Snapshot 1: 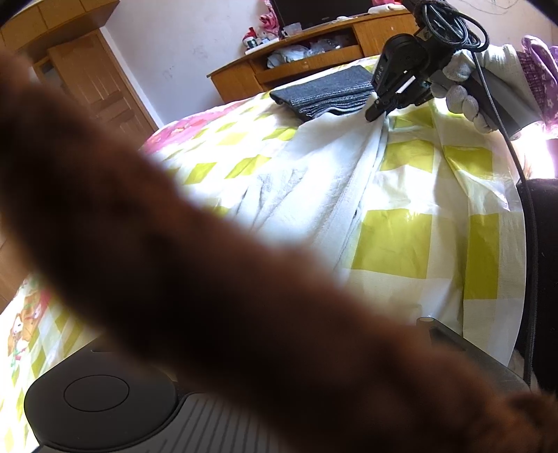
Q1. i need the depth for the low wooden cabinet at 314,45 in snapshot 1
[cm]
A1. 102.8

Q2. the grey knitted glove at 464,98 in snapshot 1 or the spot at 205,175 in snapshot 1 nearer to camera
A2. grey knitted glove at 464,98 in snapshot 1

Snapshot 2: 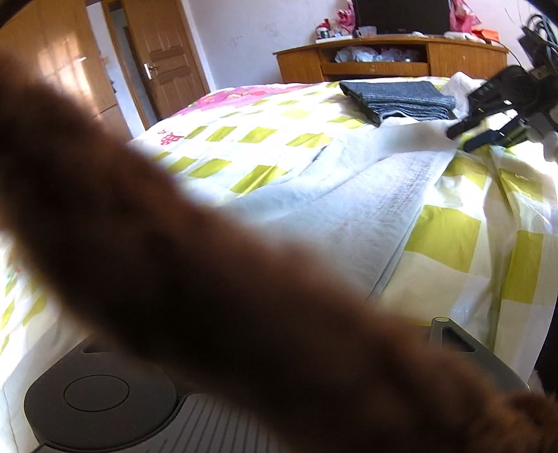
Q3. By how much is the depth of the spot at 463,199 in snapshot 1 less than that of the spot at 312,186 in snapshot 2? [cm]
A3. 7.5

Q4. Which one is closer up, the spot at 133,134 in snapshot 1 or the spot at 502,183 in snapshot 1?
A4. spot at 502,183 in snapshot 1

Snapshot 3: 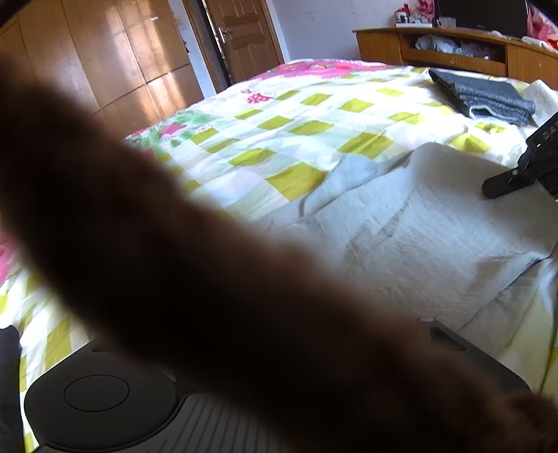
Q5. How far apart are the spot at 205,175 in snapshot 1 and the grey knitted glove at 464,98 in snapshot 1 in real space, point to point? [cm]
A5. 36.6

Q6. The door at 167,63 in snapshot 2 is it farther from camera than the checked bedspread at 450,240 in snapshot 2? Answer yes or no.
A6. Yes

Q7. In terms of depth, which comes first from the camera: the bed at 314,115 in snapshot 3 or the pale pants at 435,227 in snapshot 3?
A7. pale pants

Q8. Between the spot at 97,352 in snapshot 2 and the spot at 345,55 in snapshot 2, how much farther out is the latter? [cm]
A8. 103.5

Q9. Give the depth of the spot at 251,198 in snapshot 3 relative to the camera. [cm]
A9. 26.2

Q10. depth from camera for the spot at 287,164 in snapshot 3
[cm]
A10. 30.0

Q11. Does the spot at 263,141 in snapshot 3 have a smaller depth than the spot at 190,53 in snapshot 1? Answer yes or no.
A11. Yes

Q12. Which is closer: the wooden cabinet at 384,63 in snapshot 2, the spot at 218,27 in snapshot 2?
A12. wooden cabinet at 384,63 in snapshot 2

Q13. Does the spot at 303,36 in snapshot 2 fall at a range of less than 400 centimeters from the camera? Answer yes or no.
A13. Yes

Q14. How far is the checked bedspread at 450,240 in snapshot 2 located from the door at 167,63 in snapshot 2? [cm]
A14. 290.9

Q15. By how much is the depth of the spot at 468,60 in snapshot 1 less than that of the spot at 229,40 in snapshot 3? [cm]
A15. 180.2

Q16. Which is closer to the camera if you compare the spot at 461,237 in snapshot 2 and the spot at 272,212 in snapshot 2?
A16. spot at 461,237 in snapshot 2

